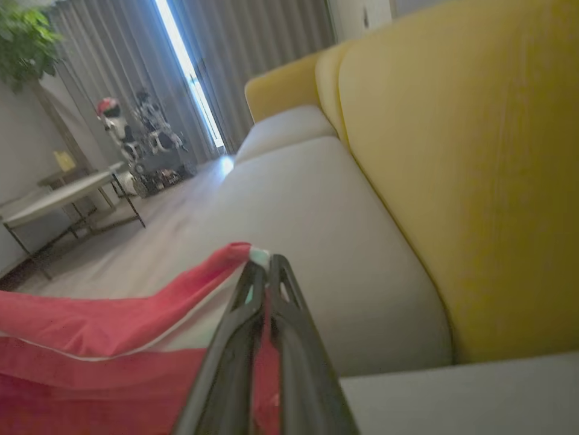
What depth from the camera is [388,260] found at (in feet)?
1.710

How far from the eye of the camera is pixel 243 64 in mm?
3327

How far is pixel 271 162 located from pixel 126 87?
3.081 m

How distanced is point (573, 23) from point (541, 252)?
0.711ft

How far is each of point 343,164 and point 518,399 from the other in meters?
0.809

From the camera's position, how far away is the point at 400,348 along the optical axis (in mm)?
445

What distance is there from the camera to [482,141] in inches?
12.68

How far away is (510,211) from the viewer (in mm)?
327

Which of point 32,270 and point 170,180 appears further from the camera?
point 170,180

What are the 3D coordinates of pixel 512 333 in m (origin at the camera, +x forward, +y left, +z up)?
(0.394, -0.292, -0.153)

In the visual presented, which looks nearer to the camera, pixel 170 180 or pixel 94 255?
pixel 94 255

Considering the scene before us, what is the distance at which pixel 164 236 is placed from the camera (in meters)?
1.928

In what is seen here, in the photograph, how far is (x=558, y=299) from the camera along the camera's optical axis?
0.359m

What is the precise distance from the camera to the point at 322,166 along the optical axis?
1.020 metres

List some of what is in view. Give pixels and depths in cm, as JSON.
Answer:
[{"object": "low table", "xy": [58, 196], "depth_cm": 192.1}, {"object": "leafy plant", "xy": [14, 38], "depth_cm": 240.5}]

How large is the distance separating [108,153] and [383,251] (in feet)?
13.158

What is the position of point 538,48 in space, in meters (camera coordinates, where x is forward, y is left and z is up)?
(0.275, -0.216, 0.146)

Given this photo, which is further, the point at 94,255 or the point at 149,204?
the point at 149,204
